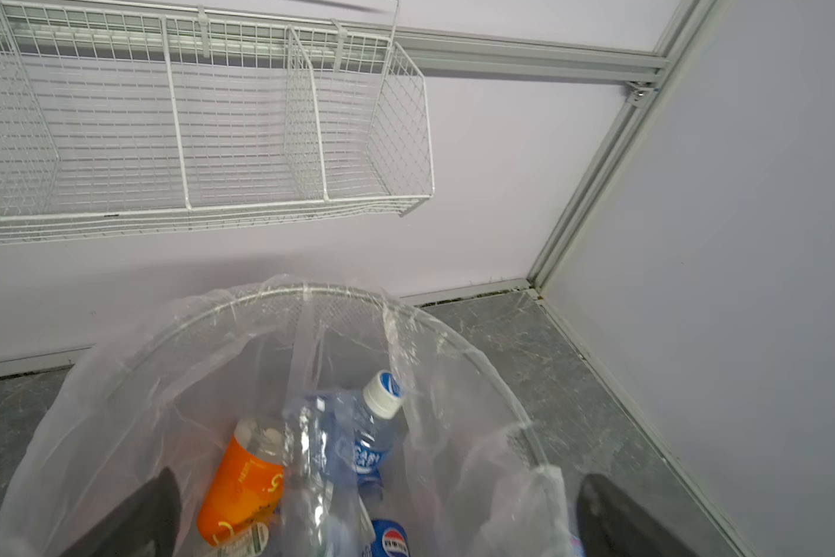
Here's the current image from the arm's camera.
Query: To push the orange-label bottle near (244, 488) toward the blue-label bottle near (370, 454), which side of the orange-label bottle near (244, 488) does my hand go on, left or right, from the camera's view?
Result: Left
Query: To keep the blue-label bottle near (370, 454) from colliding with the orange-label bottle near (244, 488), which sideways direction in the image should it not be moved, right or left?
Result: Left
